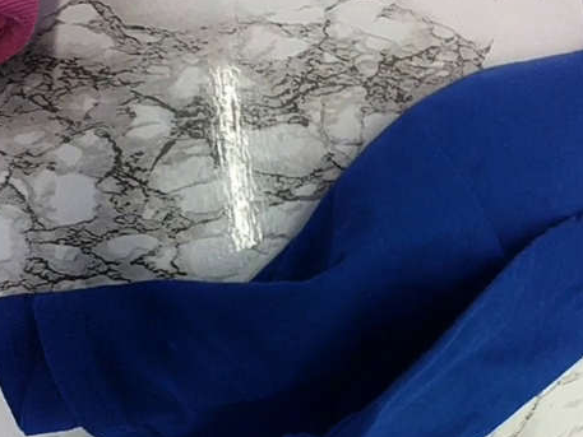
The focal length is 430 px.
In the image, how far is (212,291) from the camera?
15.9 centimetres

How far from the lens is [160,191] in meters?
0.17

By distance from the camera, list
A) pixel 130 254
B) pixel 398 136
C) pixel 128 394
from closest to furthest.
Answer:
pixel 128 394 → pixel 130 254 → pixel 398 136

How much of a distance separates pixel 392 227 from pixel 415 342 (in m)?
0.06

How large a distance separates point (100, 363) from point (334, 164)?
0.13m

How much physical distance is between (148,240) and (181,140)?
0.140ft

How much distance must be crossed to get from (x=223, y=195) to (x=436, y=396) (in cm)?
13.7

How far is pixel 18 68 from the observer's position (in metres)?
0.15

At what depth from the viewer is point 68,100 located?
16.0 cm

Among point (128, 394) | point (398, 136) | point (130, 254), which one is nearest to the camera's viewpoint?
point (128, 394)

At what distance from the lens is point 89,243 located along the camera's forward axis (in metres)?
0.16

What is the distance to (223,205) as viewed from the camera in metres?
0.18

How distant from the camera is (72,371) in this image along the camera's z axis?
0.461ft

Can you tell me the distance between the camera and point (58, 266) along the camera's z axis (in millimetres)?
159

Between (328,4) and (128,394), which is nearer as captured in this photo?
(128,394)

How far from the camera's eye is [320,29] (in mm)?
187

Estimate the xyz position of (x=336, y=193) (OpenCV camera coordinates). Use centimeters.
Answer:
(1.9, -1.1, 18.2)

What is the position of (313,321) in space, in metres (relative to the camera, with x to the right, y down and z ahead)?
(0.008, 0.040, 0.165)

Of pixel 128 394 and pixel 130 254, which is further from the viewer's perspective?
pixel 130 254

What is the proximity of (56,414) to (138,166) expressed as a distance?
107 mm

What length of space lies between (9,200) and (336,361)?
0.15 m

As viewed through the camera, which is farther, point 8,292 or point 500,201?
point 500,201

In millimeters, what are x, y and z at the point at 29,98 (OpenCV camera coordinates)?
(-110, -53, 155)
